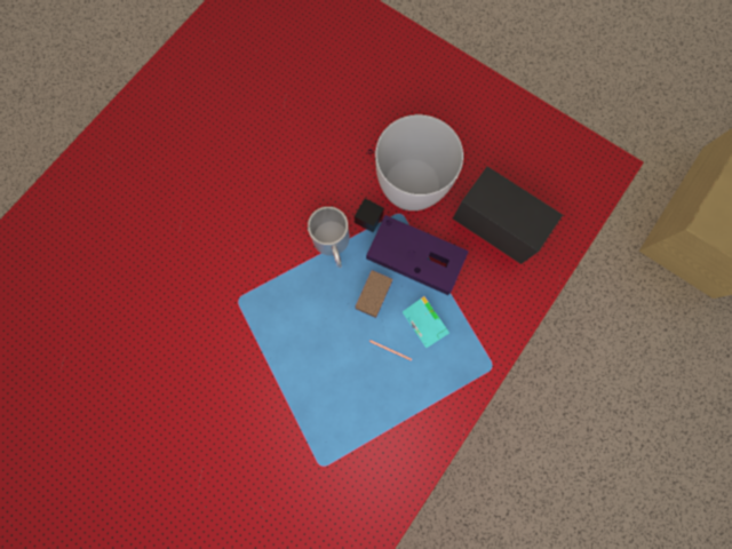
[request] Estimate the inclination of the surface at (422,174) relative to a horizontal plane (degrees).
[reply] 0
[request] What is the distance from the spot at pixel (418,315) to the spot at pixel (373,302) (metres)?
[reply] 0.087
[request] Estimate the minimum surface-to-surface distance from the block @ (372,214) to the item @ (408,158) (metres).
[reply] 0.019
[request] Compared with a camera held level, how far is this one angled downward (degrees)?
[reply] 78
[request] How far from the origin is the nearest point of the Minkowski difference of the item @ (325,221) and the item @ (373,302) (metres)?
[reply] 0.052
